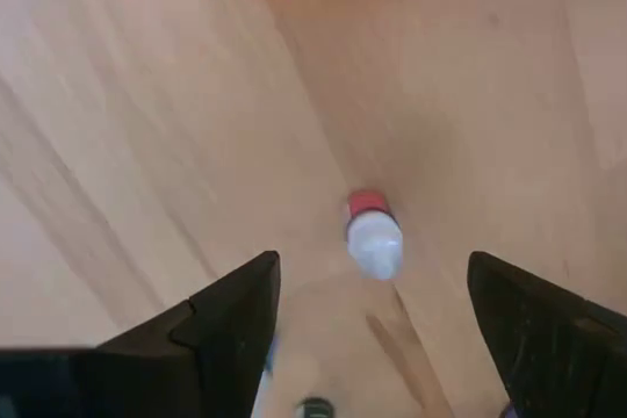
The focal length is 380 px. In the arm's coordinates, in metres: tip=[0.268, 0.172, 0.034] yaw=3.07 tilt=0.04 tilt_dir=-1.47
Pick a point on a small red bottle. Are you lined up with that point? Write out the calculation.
Small red bottle: pixel (372, 236)
Where the gripper would land: (381, 263)
Offset right in the picture ≈ -0.003 m
Offset up in the picture ≈ 0.008 m
Picture right, in the arm's axes = (cos(yaw), sin(yaw)) = (cos(3.07), sin(3.07)) = (-0.997, 0.072)
Picture up, in the arm's axes = (-sin(yaw), cos(yaw)) = (-0.072, -0.997)
Move = offset right × picture right + offset up × picture up = -0.003 × (-0.997, 0.072) + 0.008 × (-0.072, -0.997) = (0.002, -0.008) m
Goal = tip + move = (0.268, 0.172) + (0.002, -0.008) = (0.270, 0.164) m
Length of the move = √(0.002² + (-0.008)²) = 0.008 m
Lined up (within 0.02 m)? 0.008 < 0.02, so yes
